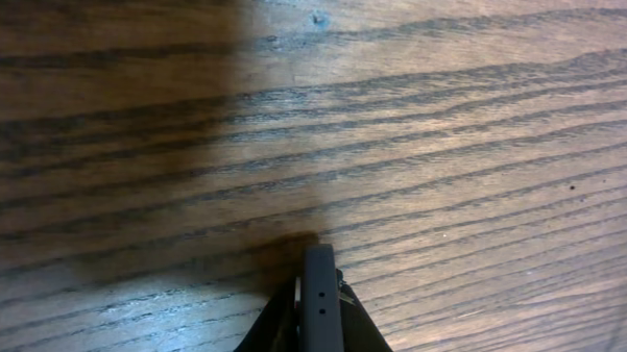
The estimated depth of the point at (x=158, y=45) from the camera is 6.2 cm.
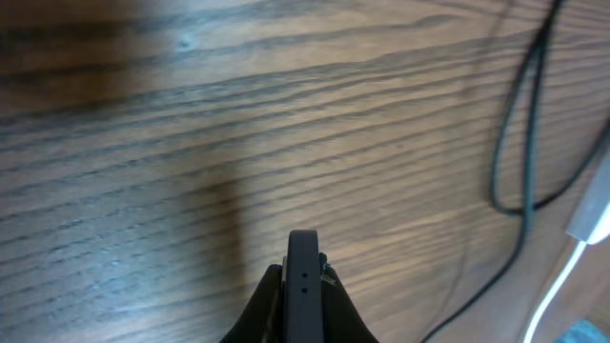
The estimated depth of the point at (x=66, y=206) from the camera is 10.0 cm.
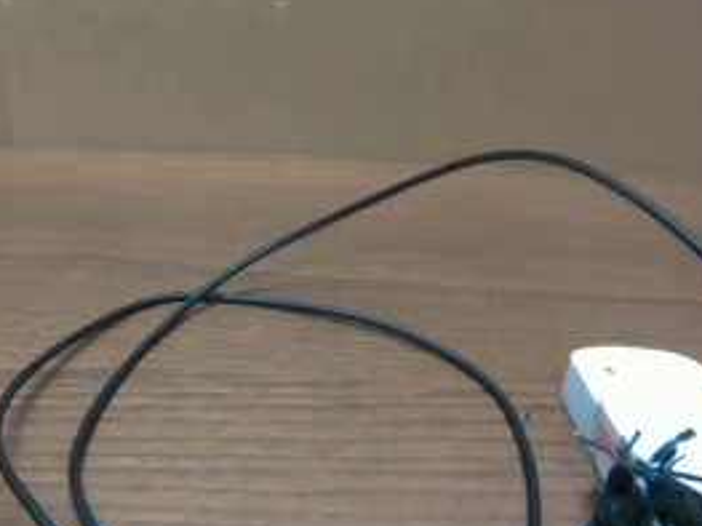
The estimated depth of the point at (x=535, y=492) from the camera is 37.2 cm.
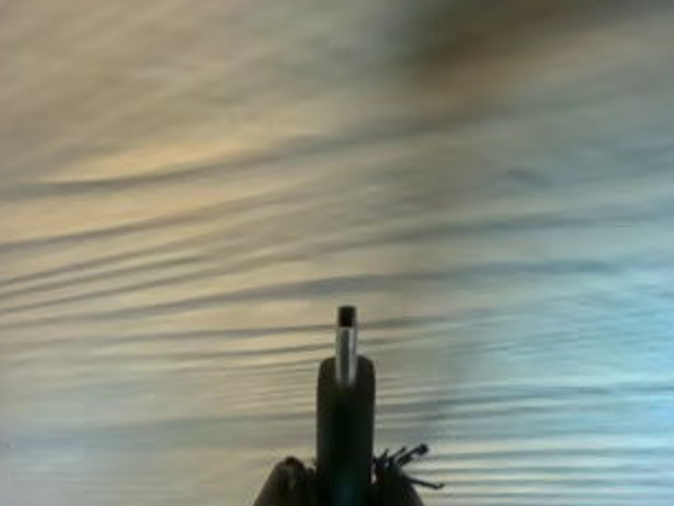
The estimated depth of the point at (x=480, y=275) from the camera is 13.5 cm.
